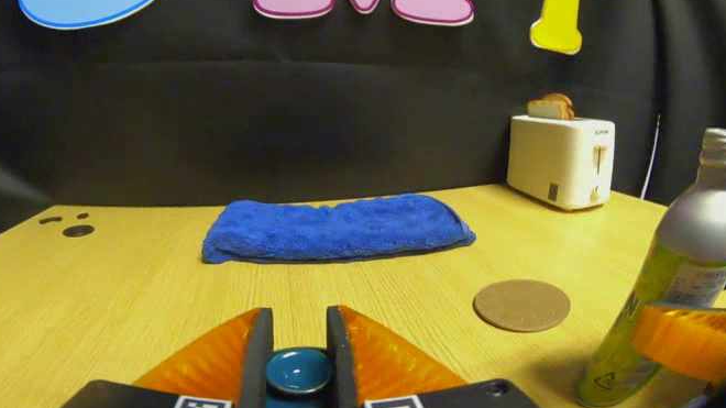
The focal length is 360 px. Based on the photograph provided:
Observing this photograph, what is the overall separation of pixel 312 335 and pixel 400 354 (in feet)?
0.655

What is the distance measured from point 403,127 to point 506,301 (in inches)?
16.11

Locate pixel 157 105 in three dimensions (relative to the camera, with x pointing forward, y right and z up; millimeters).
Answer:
(478, -324, 171)

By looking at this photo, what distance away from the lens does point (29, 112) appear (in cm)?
39.1

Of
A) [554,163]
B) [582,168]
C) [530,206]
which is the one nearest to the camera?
[582,168]

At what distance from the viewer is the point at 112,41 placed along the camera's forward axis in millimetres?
389

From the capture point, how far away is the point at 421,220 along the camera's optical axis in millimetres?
508

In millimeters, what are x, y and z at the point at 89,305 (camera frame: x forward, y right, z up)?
(275, -270, -135)

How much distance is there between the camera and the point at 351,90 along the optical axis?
1.844ft

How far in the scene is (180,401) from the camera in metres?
0.066

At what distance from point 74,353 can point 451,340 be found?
315 mm

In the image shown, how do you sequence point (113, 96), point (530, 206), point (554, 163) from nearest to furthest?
point (113, 96), point (554, 163), point (530, 206)

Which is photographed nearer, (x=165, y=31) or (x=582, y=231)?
(x=165, y=31)

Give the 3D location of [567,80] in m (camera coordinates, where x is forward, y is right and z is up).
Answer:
(0.642, 0.460, 0.276)

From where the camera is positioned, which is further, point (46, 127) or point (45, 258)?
point (46, 127)

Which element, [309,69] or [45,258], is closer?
[45,258]

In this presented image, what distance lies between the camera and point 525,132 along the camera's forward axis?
656mm

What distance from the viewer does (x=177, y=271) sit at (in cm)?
39.2

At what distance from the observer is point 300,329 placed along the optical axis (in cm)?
30.1

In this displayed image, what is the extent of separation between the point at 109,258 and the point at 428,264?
1.368 ft

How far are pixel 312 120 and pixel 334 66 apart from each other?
4.28 inches

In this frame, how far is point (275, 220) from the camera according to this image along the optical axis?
1.682 feet

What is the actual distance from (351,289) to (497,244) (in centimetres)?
22.6
